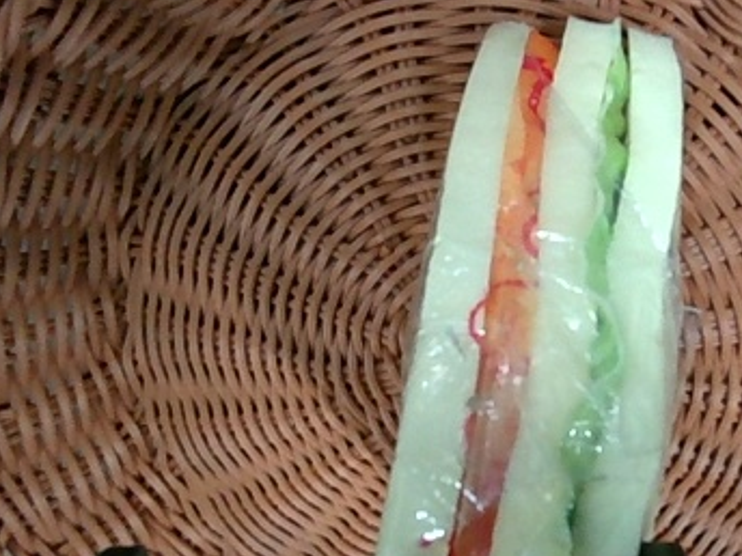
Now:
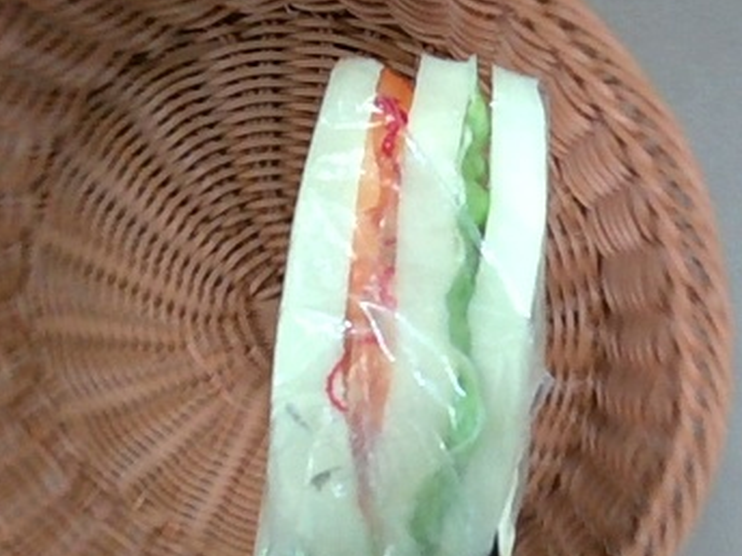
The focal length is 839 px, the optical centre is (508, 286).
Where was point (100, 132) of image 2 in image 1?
[197, 144]
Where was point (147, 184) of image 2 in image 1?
[265, 203]
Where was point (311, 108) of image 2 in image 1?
[466, 77]
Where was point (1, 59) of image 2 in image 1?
[67, 63]
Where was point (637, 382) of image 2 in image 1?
out of view
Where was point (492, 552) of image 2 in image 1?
on the gripper
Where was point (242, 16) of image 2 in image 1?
out of view
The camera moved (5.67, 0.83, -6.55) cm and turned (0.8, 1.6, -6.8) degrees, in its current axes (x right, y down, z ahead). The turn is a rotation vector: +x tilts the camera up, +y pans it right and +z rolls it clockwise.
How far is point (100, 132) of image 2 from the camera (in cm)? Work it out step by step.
In image 1: (197, 144)
Lens distortion: small
With the camera's turn undone = (197, 144) rotated by (-0.8, -1.6, 6.8) degrees = (190, 117)
Disparity in x = 190 - 100 = 90 px
Pixels from centre = 190 - 508 = -318 px
Depth = (focal length * move right - pixels from centre * move ahead) / disparity = (839 * 5.67 - (-318) * (-6.55)) / 90 = (4757.13 - 2082.9) / 90 = 2674.23 / 90 = 29.7 cm
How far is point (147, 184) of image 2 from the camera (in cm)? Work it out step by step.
In image 1: (265, 203)
Lens distortion: small
With the camera's turn undone = (265, 203) rotated by (-0.8, -1.6, 6.8) degrees = (251, 184)
Disparity in x = 251 - 147 = 104 px
Pixels from centre = 251 - 508 = -257 px
Depth = (focal length * move right - pixels from centre * move ahead) / disparity = (839 * 5.67 - (-257) * (-6.55)) / 104 = (4757.13 - 1683.35) / 104 = 3073.78 / 104 = 29.6 cm
